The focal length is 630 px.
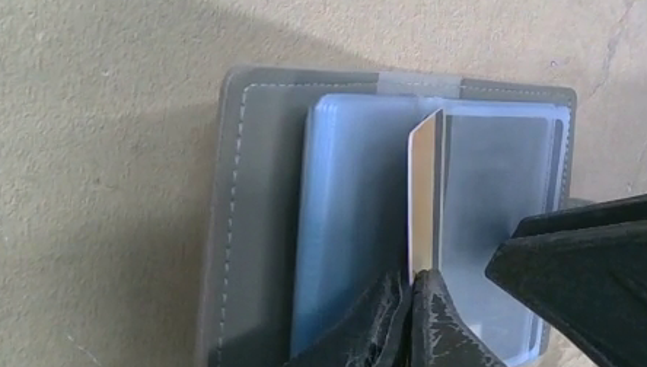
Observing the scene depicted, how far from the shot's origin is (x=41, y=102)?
136 mm

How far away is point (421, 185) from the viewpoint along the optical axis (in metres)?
0.145

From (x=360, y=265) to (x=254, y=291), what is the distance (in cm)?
2.4

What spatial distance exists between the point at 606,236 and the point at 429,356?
88mm

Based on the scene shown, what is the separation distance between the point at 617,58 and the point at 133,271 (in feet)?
0.627

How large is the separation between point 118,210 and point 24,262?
2.0cm

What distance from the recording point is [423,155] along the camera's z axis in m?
0.145

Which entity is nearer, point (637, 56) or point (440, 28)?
point (440, 28)

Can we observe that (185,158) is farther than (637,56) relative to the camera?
No

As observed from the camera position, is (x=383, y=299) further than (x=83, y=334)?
No

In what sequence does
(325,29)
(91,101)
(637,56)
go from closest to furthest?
(91,101) → (325,29) → (637,56)

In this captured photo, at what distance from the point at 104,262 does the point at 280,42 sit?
0.065 metres

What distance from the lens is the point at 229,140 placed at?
0.446 feet

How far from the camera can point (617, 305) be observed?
0.156m

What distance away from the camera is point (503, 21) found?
19.6 centimetres

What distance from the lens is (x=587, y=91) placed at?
227 mm

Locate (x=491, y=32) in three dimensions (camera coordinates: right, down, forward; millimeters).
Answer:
(54, -48, 195)

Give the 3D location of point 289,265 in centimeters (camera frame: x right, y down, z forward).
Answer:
(-0.7, 1.8, 14.4)

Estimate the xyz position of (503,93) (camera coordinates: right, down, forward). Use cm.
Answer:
(5.9, -2.9, 19.8)

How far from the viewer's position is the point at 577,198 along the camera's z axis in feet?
0.770

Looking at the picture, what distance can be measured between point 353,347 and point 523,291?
0.094 meters

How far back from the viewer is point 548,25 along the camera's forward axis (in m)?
0.208

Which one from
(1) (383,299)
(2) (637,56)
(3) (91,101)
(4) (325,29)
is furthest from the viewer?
(2) (637,56)
